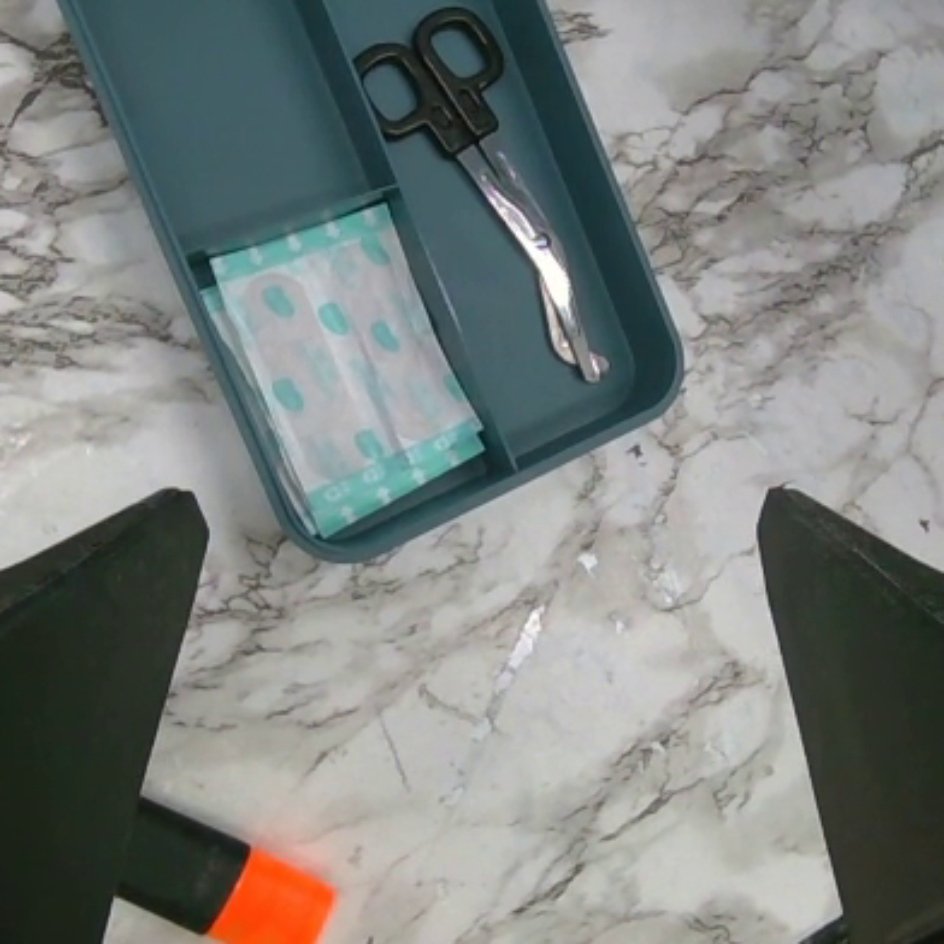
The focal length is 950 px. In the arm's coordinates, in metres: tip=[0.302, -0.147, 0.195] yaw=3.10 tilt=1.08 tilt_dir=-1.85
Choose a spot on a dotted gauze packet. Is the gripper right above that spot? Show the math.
Dotted gauze packet: at (374, 417)
Spot straight below the gripper: (300, 525)
Offset right in the picture ≈ 0.027 m
Offset up in the picture ≈ 0.036 m
Picture right, in the arm's axes = (cos(yaw), sin(yaw)) = (cos(3.10), sin(3.10)) = (-0.999, 0.042)
Picture up, in the arm's axes = (-sin(yaw), cos(yaw)) = (-0.042, -0.999)
Move = offset right * picture right + offset up * picture up = 0.027 * (-0.999, 0.042) + 0.036 * (-0.042, -0.999) = (-0.028, -0.035) m
Target = tip + move = (0.302, -0.147) + (-0.028, -0.035) = (0.274, -0.182) m
Distance to move = sqrt((-0.028)^2 + (-0.035)^2) = 0.045 m
Lined up (within 0.02 m)? 0.045 >= 0.02, so no
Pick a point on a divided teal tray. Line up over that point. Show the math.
Divided teal tray: at (222, 1)
Spot straight below the gripper: (300, 525)
Offset right in the picture ≈ -0.028 m
Offset up in the picture ≈ 0.176 m
Picture right, in the arm's axes = (cos(yaw), sin(yaw)) = (cos(3.10), sin(3.10)) = (-0.999, 0.042)
Picture up, in the arm's axes = (-sin(yaw), cos(yaw)) = (-0.042, -0.999)
Move = offset right * picture right + offset up * picture up = -0.028 * (-0.999, 0.042) + 0.176 * (-0.042, -0.999) = (0.021, -0.177) m
Target = tip + move = (0.302, -0.147) + (0.021, -0.177) = (0.323, -0.324) m
Distance to move = sqrt(0.021^2 + (-0.177)^2) = 0.178 m
Lined up before the move (within 0.02 m)? 0.178 >= 0.02, so no
